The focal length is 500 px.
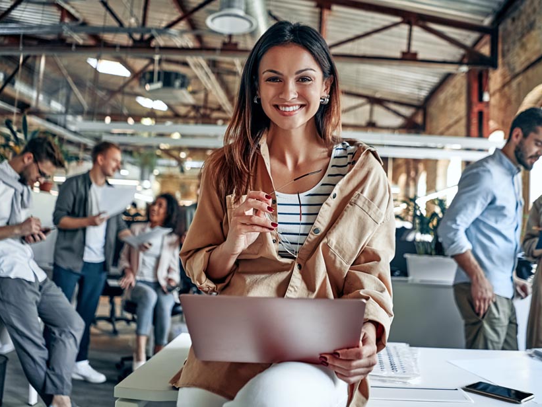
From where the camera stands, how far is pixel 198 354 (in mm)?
1085

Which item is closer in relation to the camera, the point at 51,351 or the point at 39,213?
the point at 51,351

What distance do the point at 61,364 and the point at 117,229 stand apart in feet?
6.13

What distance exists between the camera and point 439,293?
349 cm

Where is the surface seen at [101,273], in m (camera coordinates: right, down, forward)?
(-1.35, 0.55, 4.06)

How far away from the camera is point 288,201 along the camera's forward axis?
137 centimetres

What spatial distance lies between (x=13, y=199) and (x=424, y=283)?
2.74 m

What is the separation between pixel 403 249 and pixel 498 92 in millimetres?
4540

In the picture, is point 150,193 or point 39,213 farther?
point 150,193

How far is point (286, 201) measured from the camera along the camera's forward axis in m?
1.37

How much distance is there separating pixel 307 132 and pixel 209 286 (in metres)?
0.53

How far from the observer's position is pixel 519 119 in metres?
2.57

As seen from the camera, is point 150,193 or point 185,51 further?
point 150,193

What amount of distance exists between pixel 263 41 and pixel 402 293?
2.56 metres

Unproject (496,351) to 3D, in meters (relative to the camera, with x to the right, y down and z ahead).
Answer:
(0.79, 0.52, 1.75)

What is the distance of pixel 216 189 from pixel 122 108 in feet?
39.9

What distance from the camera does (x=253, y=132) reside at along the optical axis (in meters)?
1.49

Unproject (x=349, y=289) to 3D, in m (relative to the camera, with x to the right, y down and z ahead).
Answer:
(0.20, 0.22, 1.29)

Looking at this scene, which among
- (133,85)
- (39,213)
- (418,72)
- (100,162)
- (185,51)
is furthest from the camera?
(133,85)

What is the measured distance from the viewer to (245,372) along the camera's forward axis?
118cm

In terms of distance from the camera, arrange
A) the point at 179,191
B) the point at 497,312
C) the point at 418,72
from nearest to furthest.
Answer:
the point at 497,312 → the point at 418,72 → the point at 179,191

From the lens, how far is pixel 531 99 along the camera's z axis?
21.3 feet

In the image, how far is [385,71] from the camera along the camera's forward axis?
965cm
